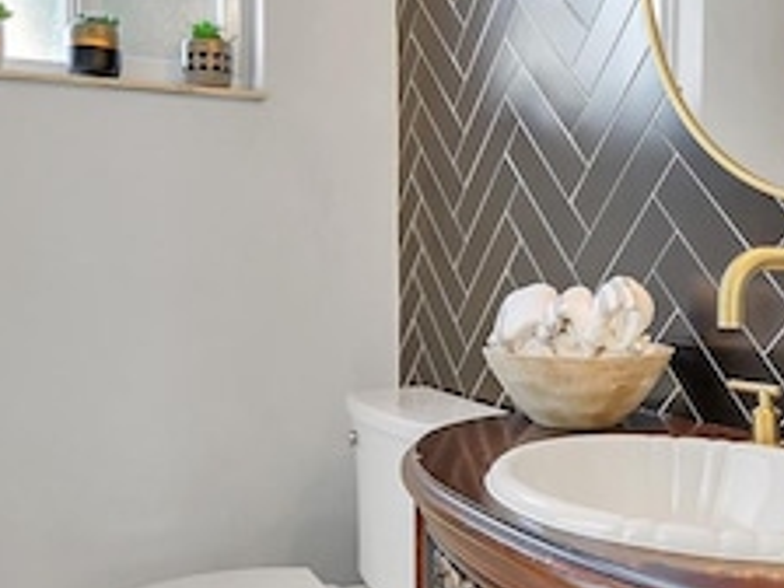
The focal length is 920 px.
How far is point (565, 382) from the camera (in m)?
1.162
